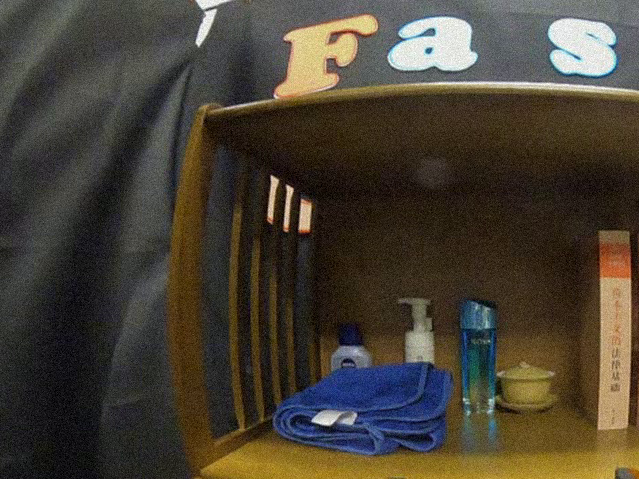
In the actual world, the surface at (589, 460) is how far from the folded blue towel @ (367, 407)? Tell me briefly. The distance is about 24.1 centimetres.
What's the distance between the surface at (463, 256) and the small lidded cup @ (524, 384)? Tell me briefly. 24.7 centimetres
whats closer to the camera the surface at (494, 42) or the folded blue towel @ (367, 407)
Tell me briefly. Looks like the folded blue towel @ (367, 407).
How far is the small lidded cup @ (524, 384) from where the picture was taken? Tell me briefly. About 50.7 centimetres.
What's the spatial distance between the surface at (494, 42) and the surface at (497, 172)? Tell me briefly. My estimate is 76.5 centimetres.
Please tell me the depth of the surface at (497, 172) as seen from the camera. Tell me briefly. I'd say 55.8 centimetres.
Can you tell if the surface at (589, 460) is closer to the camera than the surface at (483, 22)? yes
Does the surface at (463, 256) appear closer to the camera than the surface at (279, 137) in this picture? no
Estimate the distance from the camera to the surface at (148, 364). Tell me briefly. Its depth is about 102.2 centimetres.
